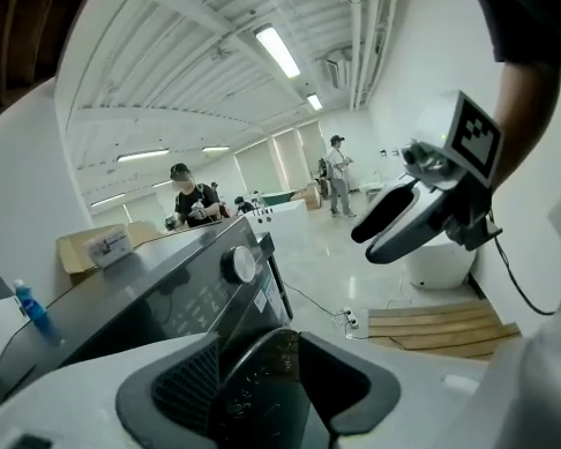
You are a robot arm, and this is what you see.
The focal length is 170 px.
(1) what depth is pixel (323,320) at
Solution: 1.35 m.
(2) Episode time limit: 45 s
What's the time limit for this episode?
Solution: 45 s
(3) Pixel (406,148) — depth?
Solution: 0.18 m.
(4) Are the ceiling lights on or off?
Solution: The ceiling lights are on.
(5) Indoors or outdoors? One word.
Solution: Indoors
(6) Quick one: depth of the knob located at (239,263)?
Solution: 0.28 m.
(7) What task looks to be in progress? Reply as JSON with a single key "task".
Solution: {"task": "using grippers at a dark appliance with a control dial"}
